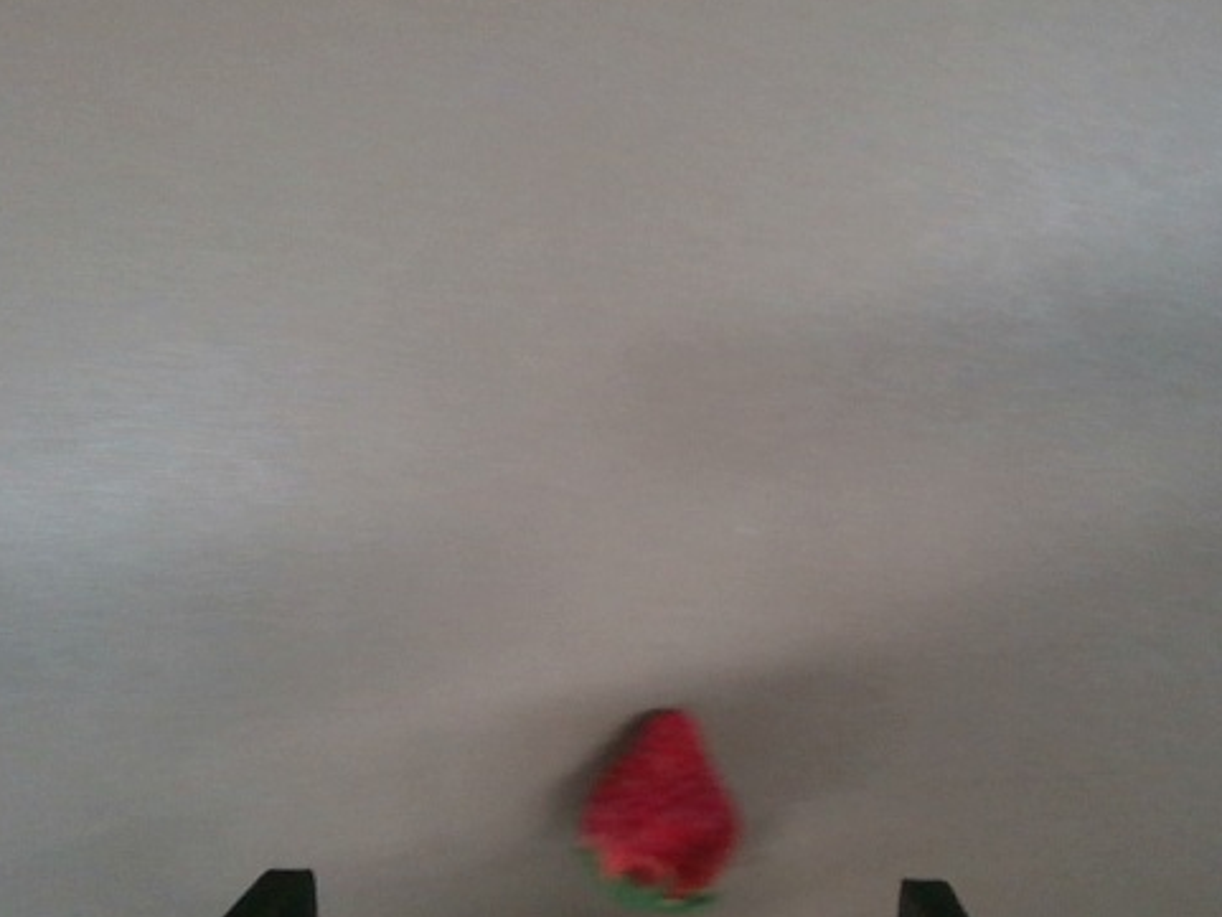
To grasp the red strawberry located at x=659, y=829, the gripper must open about 3.0 cm.
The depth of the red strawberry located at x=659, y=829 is 18.8 cm.
